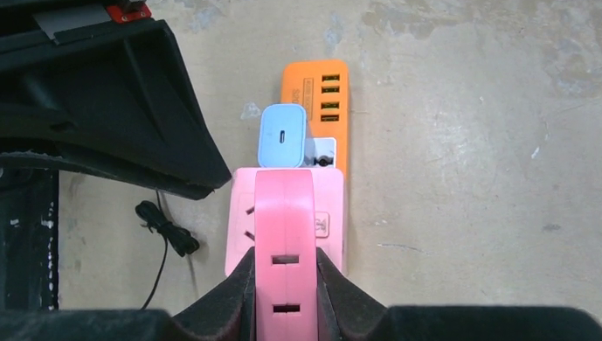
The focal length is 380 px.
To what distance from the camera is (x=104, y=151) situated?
154mm

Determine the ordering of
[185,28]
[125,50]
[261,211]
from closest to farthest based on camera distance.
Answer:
1. [261,211]
2. [125,50]
3. [185,28]

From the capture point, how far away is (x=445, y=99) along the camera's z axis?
0.292 meters

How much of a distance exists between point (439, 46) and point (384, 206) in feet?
0.448

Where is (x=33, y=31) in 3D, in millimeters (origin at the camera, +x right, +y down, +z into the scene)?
(-93, -48, 131)

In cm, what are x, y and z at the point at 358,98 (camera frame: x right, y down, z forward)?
(4.5, -5.6, 30.3)

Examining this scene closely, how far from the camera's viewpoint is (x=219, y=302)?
0.281 feet

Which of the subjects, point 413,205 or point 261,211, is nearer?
point 261,211

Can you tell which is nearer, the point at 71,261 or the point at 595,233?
the point at 595,233

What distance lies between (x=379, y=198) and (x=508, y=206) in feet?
0.285

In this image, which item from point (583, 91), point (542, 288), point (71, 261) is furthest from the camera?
point (71, 261)

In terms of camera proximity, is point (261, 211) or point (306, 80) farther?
point (306, 80)

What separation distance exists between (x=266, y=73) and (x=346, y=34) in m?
0.075

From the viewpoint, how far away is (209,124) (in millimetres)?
317

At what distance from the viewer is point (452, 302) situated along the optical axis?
9.81 inches

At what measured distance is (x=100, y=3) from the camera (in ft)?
0.495

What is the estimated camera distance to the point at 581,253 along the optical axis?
0.246 meters

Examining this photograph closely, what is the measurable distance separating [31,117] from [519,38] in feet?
1.055

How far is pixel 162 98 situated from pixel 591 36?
1.014 feet

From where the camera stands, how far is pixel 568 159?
265mm

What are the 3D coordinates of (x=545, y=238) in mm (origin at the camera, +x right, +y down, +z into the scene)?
(163, 45, 252)

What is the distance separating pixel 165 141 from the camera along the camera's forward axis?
17.1 centimetres

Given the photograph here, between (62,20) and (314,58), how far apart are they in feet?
0.689
